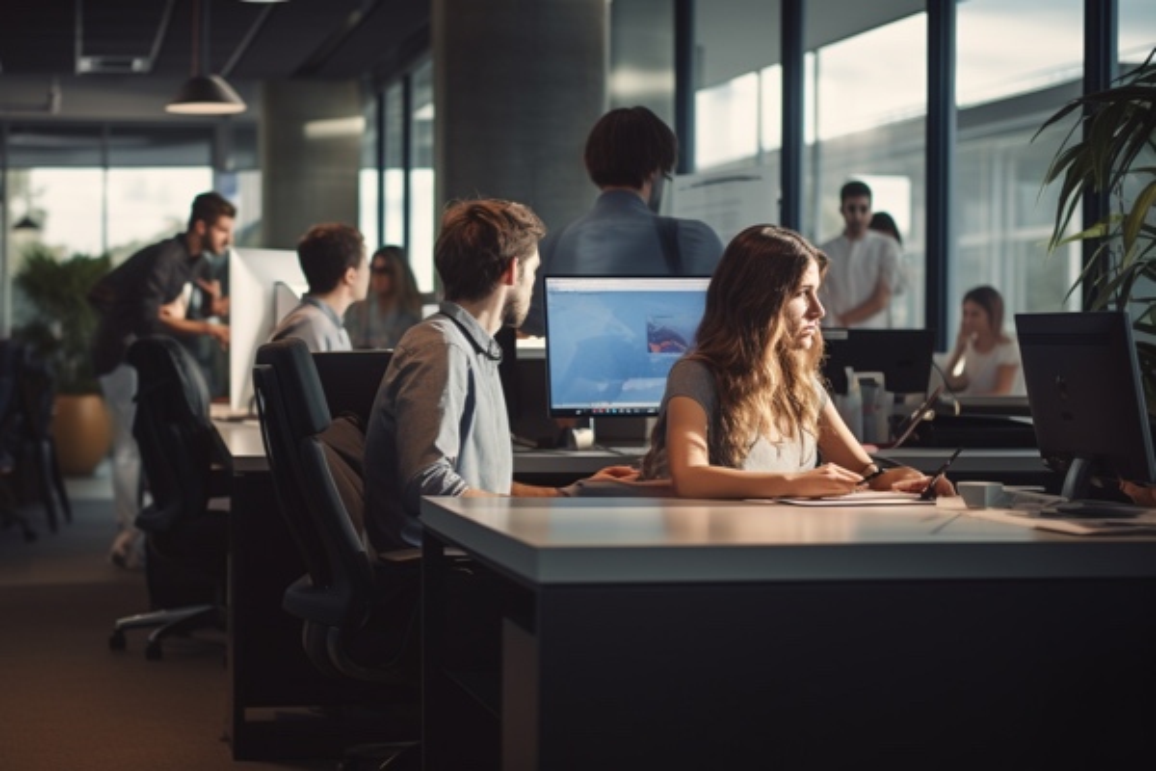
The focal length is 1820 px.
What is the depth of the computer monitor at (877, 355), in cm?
534.4
